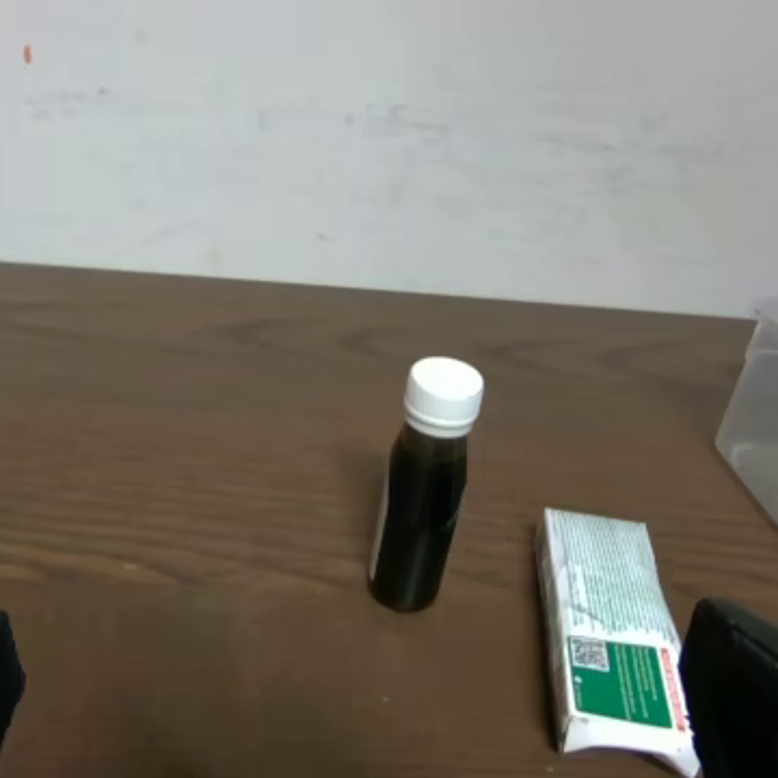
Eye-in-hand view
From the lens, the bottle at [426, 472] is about 11 inches away.
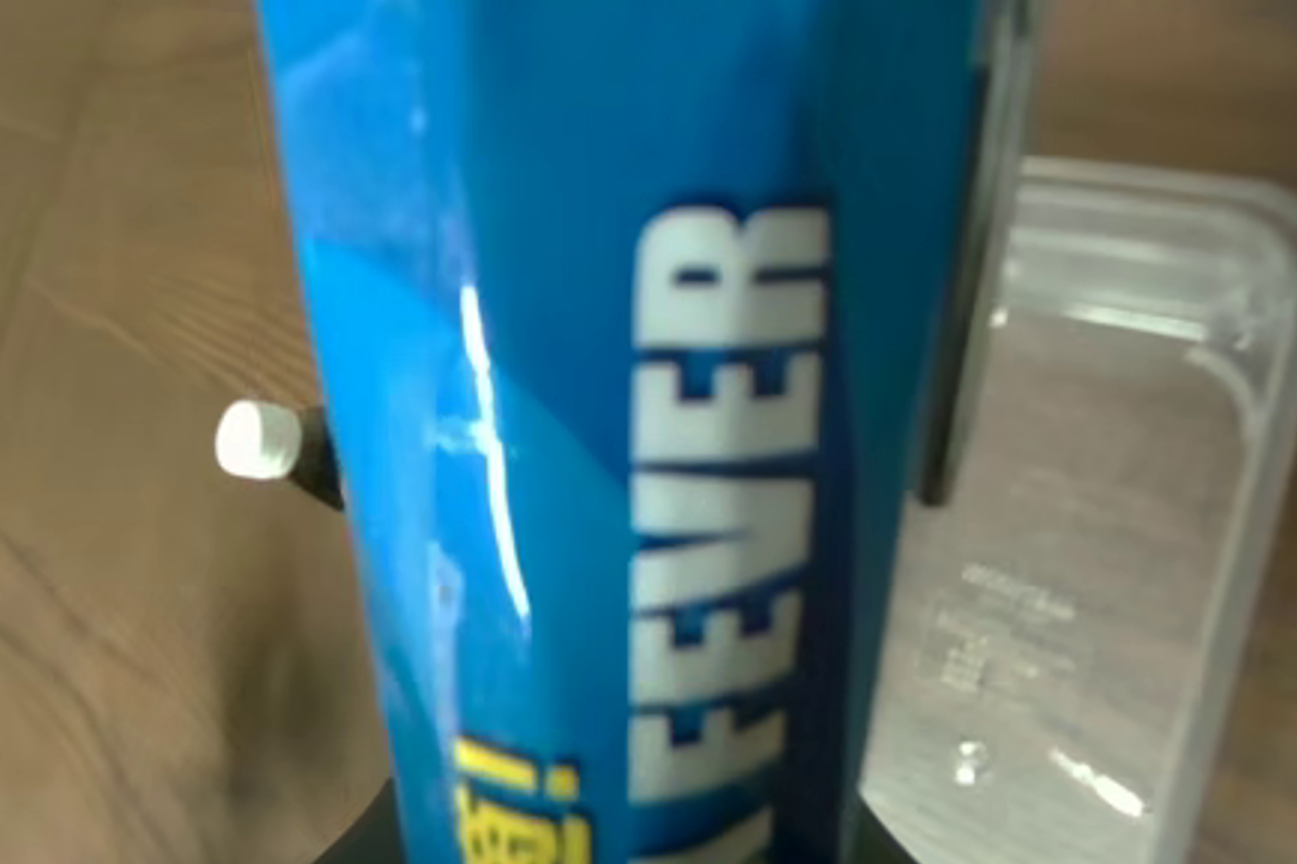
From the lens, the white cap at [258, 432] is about 15 inches away.
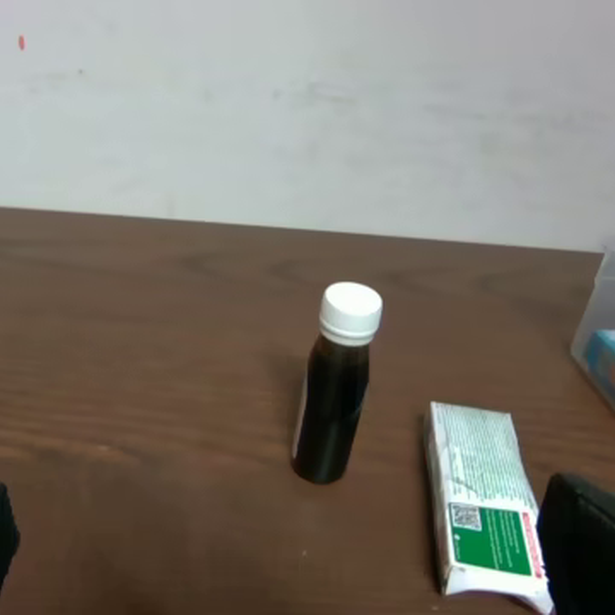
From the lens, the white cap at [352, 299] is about 11 inches away.
